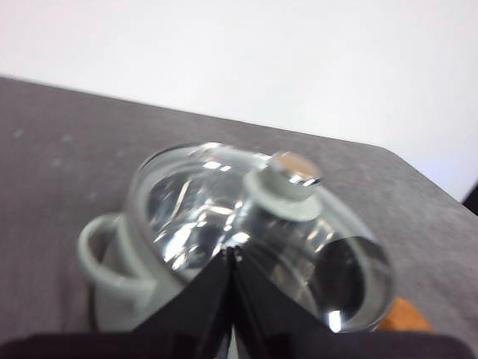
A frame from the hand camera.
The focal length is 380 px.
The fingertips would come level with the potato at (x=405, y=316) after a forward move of 26 cm.
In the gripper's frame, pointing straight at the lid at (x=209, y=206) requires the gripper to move down.
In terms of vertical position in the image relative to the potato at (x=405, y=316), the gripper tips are further up.
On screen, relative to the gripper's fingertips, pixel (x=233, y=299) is lower.
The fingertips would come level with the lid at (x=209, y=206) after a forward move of 26 cm.
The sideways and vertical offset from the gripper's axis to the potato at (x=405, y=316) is 21 cm right and 24 cm down.
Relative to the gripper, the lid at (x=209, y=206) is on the left.
